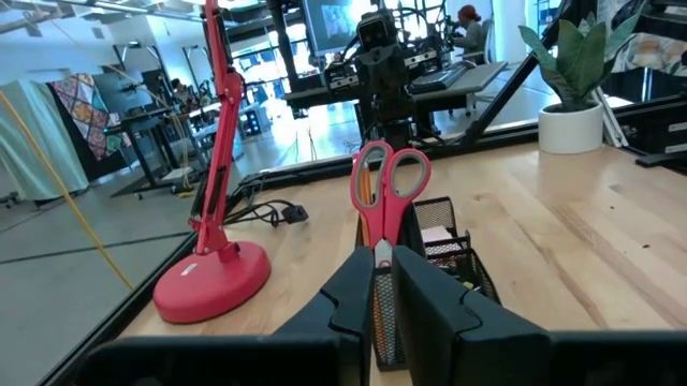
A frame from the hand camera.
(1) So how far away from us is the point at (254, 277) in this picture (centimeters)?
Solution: Measured from the camera, the point at (254, 277) is 43.0 cm away.
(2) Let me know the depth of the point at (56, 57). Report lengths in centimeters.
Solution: From where the picture was taken, the point at (56, 57) is about 460.1 cm away.
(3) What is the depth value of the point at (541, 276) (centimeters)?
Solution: The depth at the point at (541, 276) is 34.4 cm.
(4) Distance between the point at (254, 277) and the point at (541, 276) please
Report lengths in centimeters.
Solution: The vector from the point at (254, 277) to the point at (541, 276) has a length of 32.0 cm.
